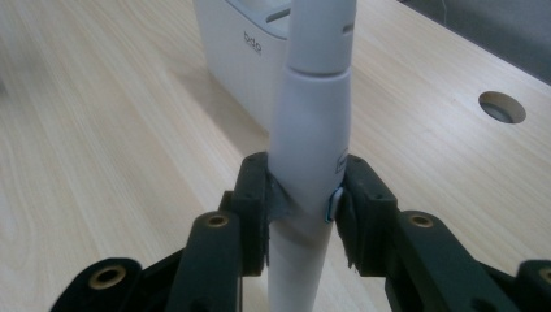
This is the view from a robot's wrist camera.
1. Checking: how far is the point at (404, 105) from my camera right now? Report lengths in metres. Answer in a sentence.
The range from the camera to the point at (404, 105) is 0.310 m.
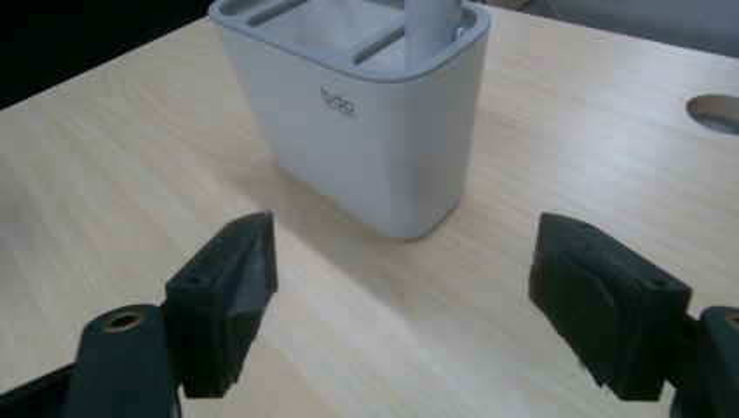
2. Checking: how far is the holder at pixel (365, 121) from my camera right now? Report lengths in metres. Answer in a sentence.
The range from the camera to the holder at pixel (365, 121) is 0.162 m.
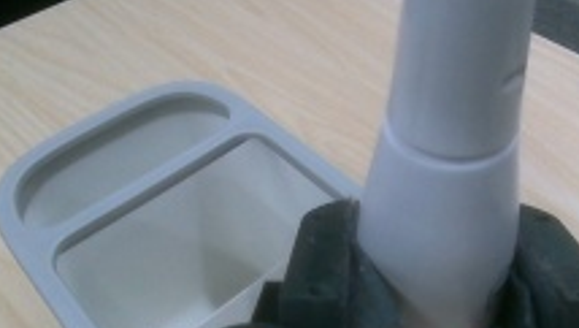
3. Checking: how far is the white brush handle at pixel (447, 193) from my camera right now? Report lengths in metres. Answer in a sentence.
The range from the camera to the white brush handle at pixel (447, 193) is 0.077 m.
